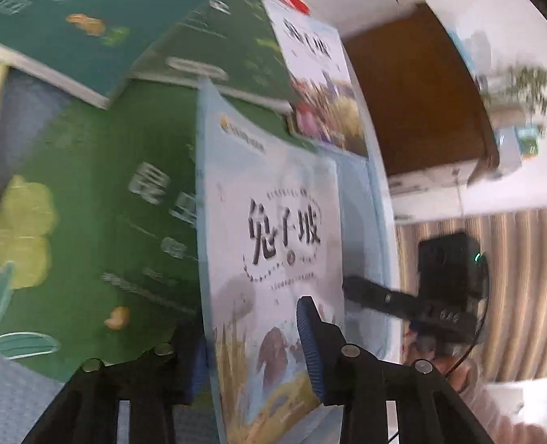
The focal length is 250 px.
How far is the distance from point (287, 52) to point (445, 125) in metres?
0.351

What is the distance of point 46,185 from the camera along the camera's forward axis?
71 mm

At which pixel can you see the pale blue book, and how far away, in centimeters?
[280, 228], 16.0 centimeters

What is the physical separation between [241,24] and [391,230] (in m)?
0.364

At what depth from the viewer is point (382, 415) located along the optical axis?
4.6 centimetres

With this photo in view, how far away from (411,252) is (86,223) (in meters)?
1.909

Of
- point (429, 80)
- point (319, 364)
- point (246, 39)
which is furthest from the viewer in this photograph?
point (429, 80)

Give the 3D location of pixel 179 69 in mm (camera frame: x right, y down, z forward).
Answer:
(-53, -92, 120)

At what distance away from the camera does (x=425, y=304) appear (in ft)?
0.604

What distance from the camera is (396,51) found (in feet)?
1.319

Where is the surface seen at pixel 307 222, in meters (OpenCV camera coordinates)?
(0.026, 0.000, 0.189)

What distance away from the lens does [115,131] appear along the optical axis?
0.096 m

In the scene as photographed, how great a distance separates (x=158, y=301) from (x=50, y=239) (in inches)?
2.28

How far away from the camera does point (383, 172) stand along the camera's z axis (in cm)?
40.9

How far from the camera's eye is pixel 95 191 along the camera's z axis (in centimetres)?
8.8

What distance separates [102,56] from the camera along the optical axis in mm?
81

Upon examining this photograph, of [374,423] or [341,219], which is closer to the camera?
[374,423]

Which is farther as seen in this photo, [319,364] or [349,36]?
[349,36]
